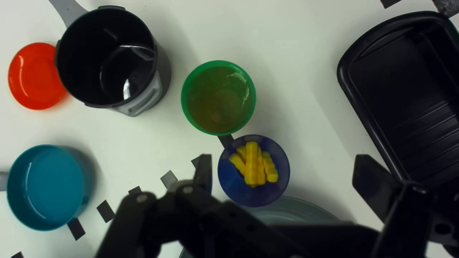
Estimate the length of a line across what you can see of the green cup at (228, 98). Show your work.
Actual span ≈ 7.8 cm
Opposite edges: (181, 98), (255, 98)
Span in pixels = 255 − 181 = 74 px
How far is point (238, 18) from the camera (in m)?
0.362
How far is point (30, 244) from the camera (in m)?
0.386
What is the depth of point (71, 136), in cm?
38.2
